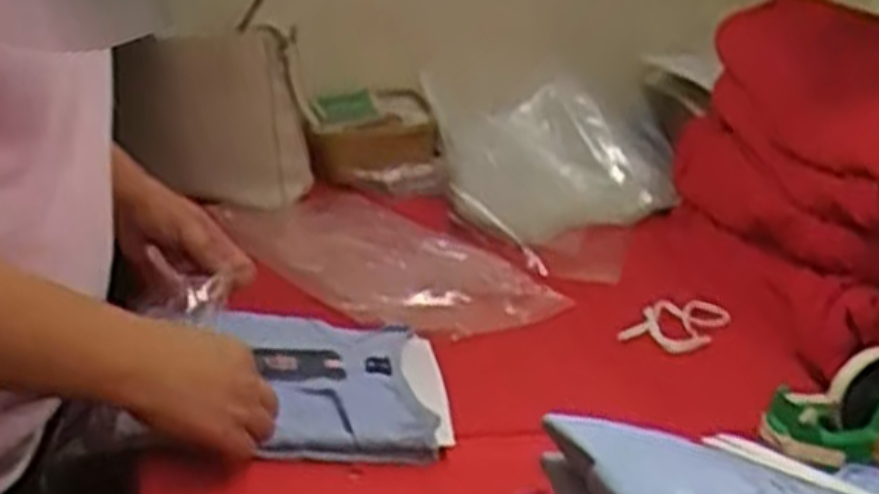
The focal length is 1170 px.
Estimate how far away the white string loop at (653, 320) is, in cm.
124.1
